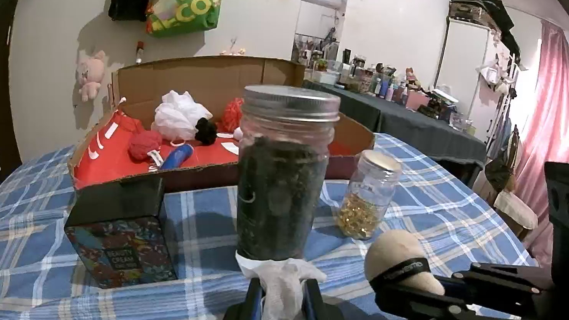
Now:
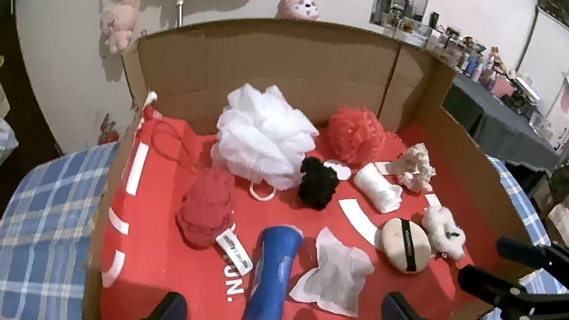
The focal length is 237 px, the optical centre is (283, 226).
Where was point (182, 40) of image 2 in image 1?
[142, 70]
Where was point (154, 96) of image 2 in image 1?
[124, 99]
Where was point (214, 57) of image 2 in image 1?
[157, 80]
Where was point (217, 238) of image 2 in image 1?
[148, 153]
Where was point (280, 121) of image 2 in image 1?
[186, 105]
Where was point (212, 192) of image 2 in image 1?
[148, 135]
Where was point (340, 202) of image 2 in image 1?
[222, 143]
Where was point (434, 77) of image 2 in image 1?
[295, 76]
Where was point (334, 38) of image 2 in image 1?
[221, 64]
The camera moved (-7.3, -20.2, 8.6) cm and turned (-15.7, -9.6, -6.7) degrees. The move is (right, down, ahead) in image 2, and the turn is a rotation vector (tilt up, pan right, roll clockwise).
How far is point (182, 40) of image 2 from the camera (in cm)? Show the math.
Match in image 1: (142, 70)
Lens distortion: too large to triangulate
Estimated depth: about 15.6 cm
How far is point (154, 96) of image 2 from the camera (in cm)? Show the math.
Match in image 1: (124, 99)
Lens distortion: too large to triangulate
Estimated depth: about 17.3 cm
